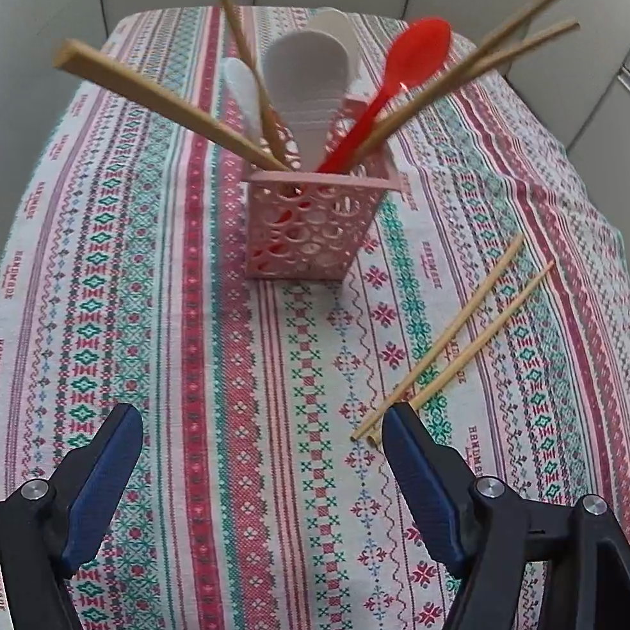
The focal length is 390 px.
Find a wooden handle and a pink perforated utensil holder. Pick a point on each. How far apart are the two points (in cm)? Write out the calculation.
Wooden handle: pixel (75, 57), depth ~ 7.1 cm
Pink perforated utensil holder: pixel (310, 221), depth ~ 20.8 cm
Gap in the image plane ~ 7.0 cm
Depth gap = 20.8 - 7.1 = 13.7 cm
Straight-line distance = sqrt(gap in the image plane**2 + depth gap**2) = sqrt(7.0**2 + 13.7**2) = 15.4 cm
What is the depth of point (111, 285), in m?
0.25
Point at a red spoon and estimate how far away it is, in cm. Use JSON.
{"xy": [417, 54], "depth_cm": 15.0}
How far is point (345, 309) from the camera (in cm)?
25.8
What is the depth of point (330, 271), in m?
0.26
